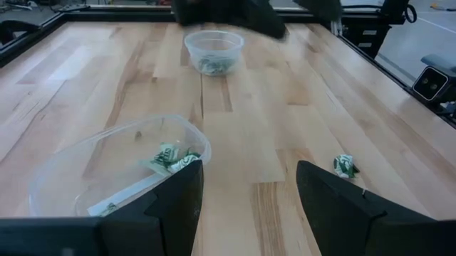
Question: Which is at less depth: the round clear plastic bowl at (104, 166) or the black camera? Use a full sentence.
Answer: In the comparison between the round clear plastic bowl at (104, 166) and the black camera, the closer to the camera is the round clear plastic bowl.

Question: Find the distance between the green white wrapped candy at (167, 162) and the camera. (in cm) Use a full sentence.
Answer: The z-distance from the camera to the green white wrapped candy at (167, 162) is 25.1 centimeters.

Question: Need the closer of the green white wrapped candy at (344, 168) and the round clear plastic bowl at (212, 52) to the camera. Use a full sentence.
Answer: Between the green white wrapped candy at (344, 168) and the round clear plastic bowl at (212, 52), the one that comes first in depth is the green white wrapped candy.

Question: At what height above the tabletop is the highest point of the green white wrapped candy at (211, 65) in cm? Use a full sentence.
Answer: The top of the green white wrapped candy at (211, 65) is 3.6 centimeters above the tabletop.

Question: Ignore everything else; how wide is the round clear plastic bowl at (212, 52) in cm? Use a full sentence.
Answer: The real-world width of the round clear plastic bowl at (212, 52) is close to 8.6 centimeters.

